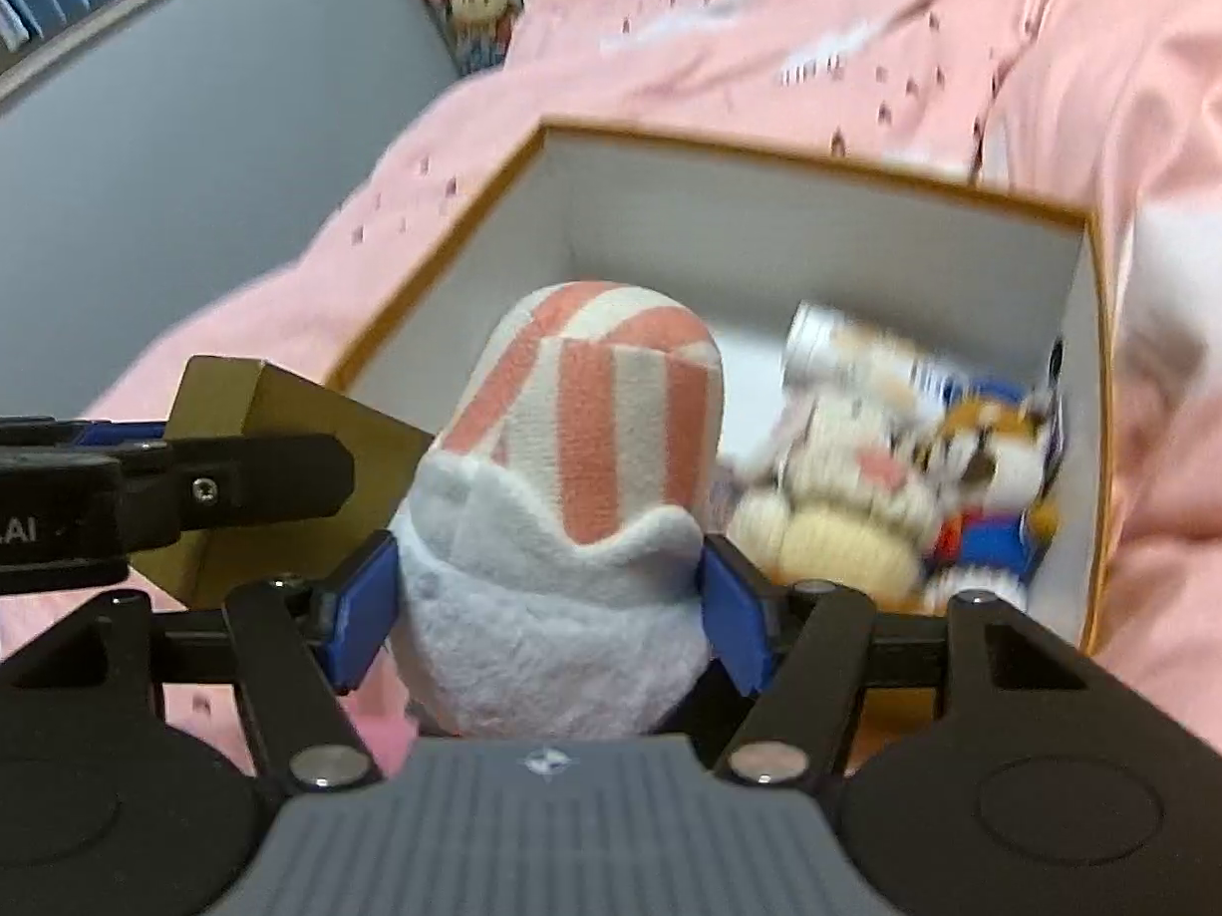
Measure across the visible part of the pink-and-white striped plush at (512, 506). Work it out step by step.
Physical size ≈ 5.3 cm
Opposite edges: (404, 501), (702, 517)
Size in pixels = √((702 − 404)² + (517 − 501)²) = 298 px
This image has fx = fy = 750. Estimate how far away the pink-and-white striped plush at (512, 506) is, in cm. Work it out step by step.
Depth = focal length × physical size ÷ size in pixels = 750 × 5.3 ÷ 298 = 13.3 cm
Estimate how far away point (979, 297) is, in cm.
34.1
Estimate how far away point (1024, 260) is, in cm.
31.2
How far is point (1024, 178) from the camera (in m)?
0.373
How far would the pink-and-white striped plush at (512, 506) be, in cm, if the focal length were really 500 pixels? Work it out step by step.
Depth = focal length × physical size ÷ size in pixels = 500 × 5.3 ÷ 298 = 8.9 cm
